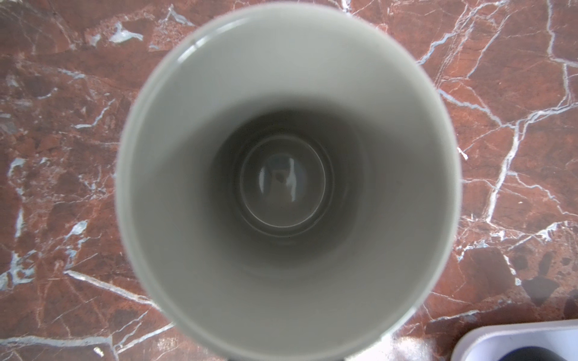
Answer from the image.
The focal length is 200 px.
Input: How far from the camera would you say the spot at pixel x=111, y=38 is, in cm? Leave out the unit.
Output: 15
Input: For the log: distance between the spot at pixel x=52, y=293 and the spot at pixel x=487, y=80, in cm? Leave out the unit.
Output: 38
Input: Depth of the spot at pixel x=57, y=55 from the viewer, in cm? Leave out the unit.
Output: 15
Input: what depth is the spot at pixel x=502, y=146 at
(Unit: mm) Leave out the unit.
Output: 169
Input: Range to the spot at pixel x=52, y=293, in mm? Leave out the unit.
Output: 154
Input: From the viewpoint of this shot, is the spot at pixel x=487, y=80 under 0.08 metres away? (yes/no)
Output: No
